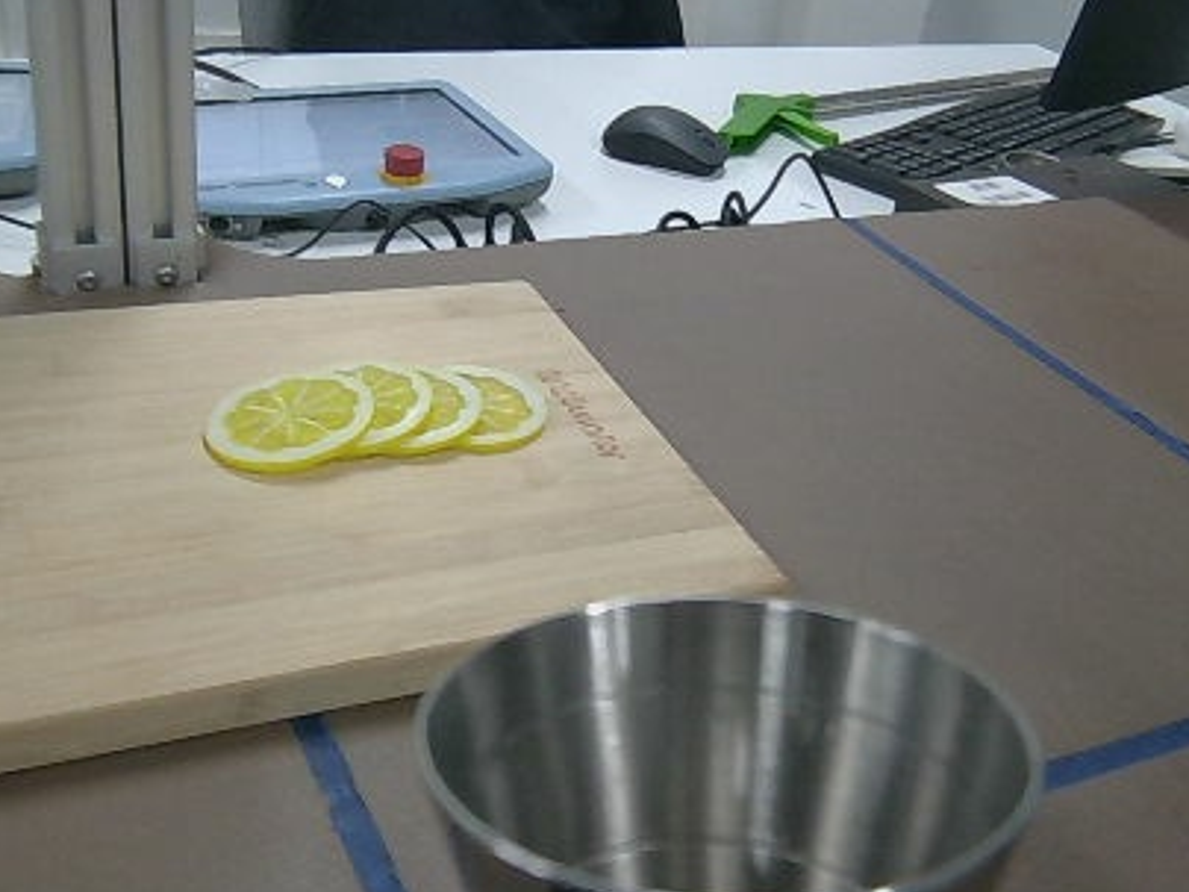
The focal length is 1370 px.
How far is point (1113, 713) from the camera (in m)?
0.431
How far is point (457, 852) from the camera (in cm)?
10.5
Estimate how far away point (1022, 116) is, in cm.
131.9
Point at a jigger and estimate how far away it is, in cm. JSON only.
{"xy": [737, 819], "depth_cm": 14.2}
